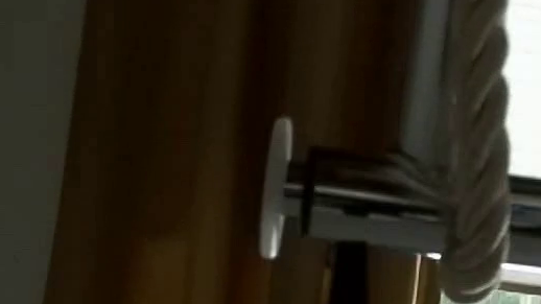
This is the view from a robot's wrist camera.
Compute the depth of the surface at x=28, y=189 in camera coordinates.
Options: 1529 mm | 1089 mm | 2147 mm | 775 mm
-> 1089 mm
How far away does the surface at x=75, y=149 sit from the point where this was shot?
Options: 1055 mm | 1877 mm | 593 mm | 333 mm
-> 1055 mm
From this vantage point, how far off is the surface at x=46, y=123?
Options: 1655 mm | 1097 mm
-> 1097 mm
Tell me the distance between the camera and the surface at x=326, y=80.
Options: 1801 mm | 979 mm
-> 979 mm
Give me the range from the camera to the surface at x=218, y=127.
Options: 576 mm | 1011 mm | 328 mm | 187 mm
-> 1011 mm
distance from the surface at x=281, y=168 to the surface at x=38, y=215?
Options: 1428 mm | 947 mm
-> 947 mm
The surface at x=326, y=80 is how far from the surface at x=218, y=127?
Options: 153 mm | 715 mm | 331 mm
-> 153 mm
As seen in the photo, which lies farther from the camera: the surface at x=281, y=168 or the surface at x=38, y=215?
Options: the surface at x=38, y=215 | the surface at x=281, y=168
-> the surface at x=38, y=215
